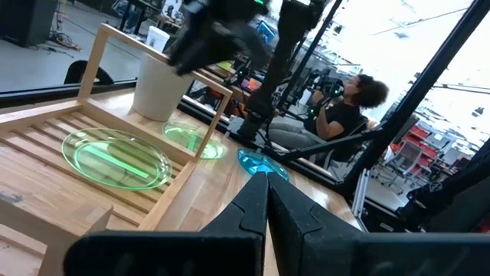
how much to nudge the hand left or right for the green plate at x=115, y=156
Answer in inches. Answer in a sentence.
Measured sideways from the fingers, the position of the green plate at x=115, y=156 is 8.7 inches to the left.

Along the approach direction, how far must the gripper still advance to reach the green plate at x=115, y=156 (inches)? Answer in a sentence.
The forward offset of the green plate at x=115, y=156 from the gripper's fingertips along the approach axis is 10.5 inches.

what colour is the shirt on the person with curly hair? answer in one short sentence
the shirt is black.

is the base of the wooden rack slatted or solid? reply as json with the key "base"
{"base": "slatted"}

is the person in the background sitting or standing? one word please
sitting

